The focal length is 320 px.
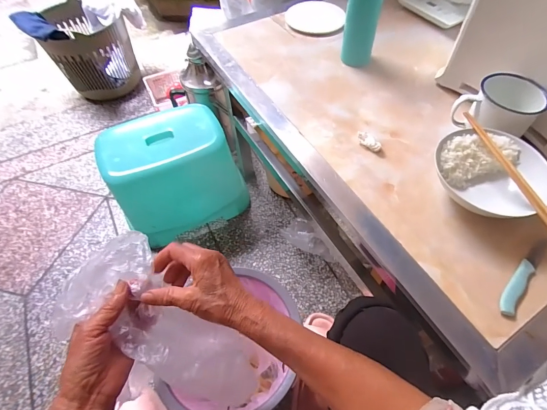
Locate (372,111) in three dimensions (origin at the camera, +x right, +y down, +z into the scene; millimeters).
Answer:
(186, -175, 575)

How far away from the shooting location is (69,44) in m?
1.19

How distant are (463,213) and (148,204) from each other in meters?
0.82

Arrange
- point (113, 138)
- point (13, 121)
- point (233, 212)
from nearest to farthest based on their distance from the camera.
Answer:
point (113, 138)
point (233, 212)
point (13, 121)

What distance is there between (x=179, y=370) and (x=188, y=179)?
0.69 m

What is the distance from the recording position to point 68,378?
331mm

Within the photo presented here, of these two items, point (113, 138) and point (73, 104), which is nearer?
point (113, 138)

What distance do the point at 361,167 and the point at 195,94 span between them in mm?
671

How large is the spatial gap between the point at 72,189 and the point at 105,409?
1.05 m

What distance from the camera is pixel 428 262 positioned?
0.40 metres

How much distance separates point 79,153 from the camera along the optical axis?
4.244 feet

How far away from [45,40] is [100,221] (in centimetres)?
63.8

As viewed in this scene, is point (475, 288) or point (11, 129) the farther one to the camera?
point (11, 129)

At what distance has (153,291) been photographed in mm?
367

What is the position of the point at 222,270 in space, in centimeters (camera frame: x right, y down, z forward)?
(-5.7, 7.5, 36.6)

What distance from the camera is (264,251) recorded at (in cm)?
100.7

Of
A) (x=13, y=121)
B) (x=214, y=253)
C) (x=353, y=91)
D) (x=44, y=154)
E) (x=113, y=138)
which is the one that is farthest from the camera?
(x=13, y=121)

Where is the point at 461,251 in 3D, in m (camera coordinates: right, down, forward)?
(0.255, 0.062, 0.409)

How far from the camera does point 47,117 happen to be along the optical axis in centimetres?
145.9

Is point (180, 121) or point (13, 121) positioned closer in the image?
point (180, 121)

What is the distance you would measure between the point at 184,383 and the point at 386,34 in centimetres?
80.5

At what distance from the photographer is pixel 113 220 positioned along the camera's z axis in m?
1.10

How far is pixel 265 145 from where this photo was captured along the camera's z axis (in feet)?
2.68
